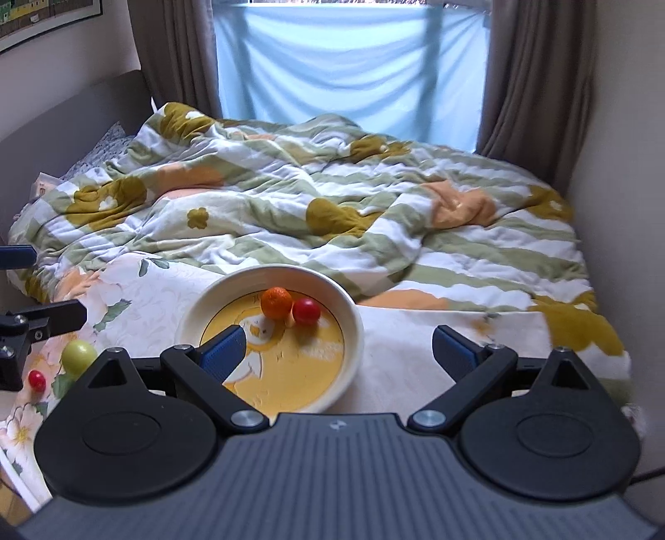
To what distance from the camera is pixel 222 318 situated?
338 mm

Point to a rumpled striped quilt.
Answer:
(333,200)

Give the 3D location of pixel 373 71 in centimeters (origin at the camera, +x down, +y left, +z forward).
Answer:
(-82.7, -16.8, 120.8)

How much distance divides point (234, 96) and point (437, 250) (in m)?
1.343

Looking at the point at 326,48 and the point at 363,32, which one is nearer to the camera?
the point at 363,32

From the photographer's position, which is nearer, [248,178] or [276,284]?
[276,284]

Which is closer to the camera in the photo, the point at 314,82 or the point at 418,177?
the point at 418,177

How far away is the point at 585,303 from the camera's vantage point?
1.594ft

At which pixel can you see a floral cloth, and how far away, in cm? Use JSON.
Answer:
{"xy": [416, 353], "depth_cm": 31.4}

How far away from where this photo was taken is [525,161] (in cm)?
110.4

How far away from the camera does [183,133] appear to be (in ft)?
3.113

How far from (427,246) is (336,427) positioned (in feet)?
2.329

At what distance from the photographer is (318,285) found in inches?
13.85

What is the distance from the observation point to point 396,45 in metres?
1.102

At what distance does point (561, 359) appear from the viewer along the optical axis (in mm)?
71

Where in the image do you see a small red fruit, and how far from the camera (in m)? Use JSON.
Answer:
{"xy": [306, 310], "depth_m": 0.324}

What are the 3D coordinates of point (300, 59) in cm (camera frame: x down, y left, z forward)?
(-92.3, 16.8, 124.0)

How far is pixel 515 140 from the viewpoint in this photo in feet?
3.476

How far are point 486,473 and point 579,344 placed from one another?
529 millimetres

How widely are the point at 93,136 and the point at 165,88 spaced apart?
1.505 ft

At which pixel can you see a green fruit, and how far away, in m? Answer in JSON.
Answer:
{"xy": [79, 355], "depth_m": 0.246}
